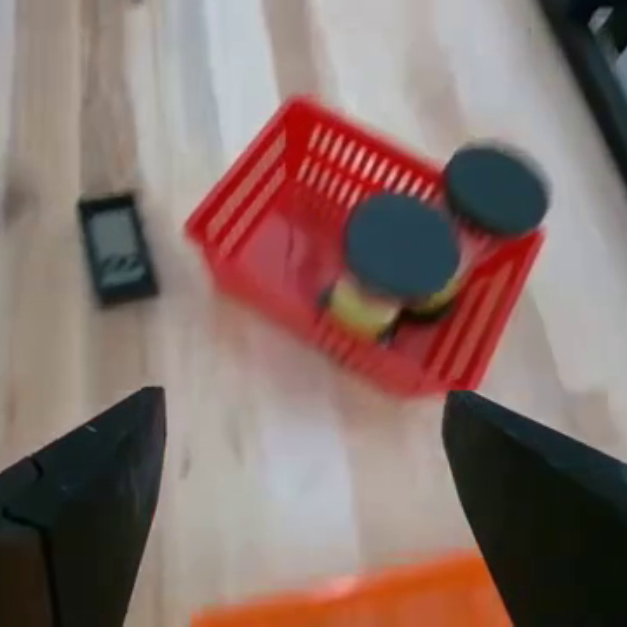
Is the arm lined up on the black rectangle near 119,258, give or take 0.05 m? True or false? false
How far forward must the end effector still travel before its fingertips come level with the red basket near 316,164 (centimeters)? The red basket near 316,164 lies ahead of the gripper tips, along the gripper axis, by 24.8 cm.
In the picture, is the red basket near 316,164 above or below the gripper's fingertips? In the picture, the red basket near 316,164 is above the gripper's fingertips.
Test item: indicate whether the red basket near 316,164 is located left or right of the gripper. To reach the red basket near 316,164, the hand has to go right.
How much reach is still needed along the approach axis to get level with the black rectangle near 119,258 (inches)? In the gripper's forward direction, the gap from the tips to the black rectangle near 119,258 measures 8.0 in.
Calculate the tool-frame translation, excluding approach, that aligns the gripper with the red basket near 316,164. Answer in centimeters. The sideways and vertical offset from the gripper's axis to the red basket near 316,164 is 2.6 cm to the right and 2.2 cm up.
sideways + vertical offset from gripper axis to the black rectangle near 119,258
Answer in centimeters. The sideways and vertical offset from the gripper's axis to the black rectangle near 119,258 is 8.4 cm to the left and 2.4 cm down.
